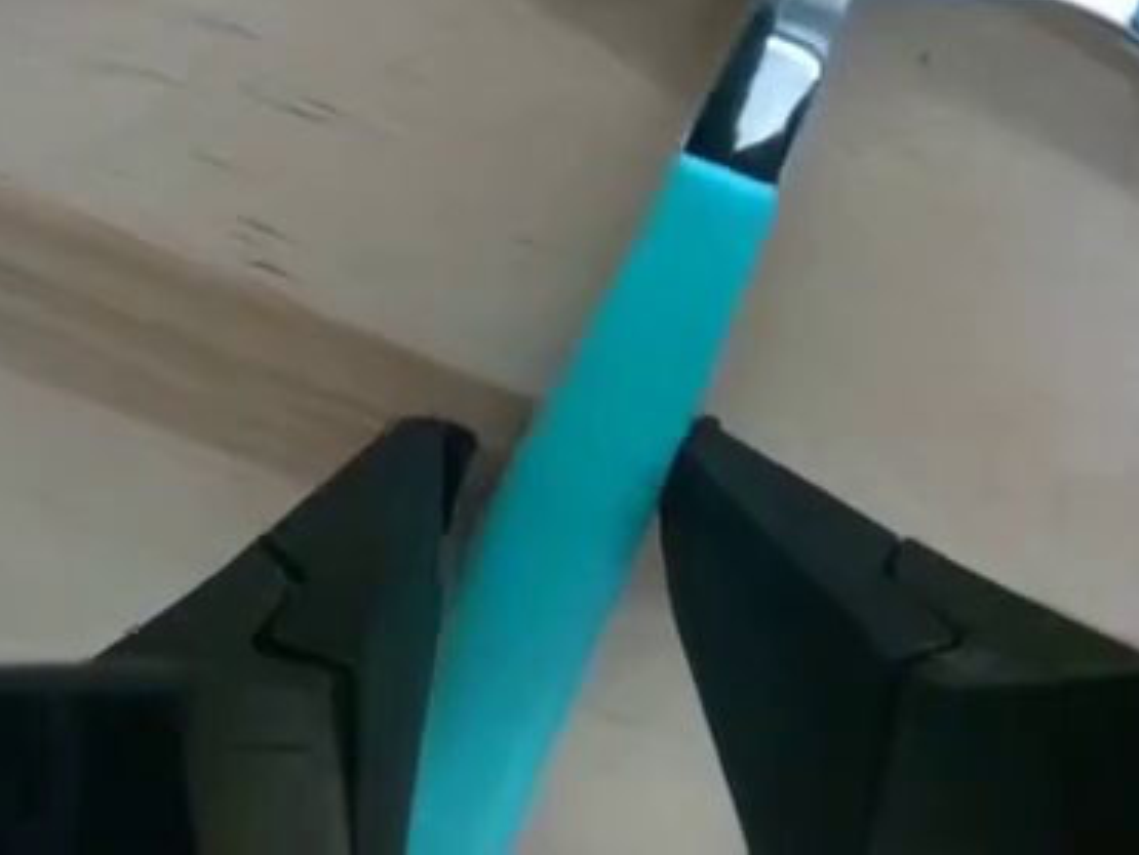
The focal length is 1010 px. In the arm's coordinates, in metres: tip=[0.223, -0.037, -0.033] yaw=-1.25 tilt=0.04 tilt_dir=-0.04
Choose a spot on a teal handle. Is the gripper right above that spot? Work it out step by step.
Teal handle: pixel (598, 472)
Going straight down, the gripper lands at: (573, 471)
Gap right in the image ≈ 0.000 m
Gap up in the image ≈ 0.009 m
Image right, in the arm's axes = (cos(yaw), sin(yaw)) = (cos(-1.25), sin(-1.25)) = (0.315, -0.949)
Image up, in the arm's axes = (-sin(yaw), cos(yaw)) = (0.949, 0.315)
Move = gap right × image right + gap up × image up = 0.000 × (0.315, -0.949) + 0.009 × (0.949, 0.315) = (0.009, 0.003) m
Target = tip + move = (0.223, -0.037) + (0.009, 0.003) = (0.232, -0.034) m
Distance to move = √(0.009² + 0.003²) = 0.009 m
Lined up (within 0.02 m)? 0.009 < 0.02, so yes
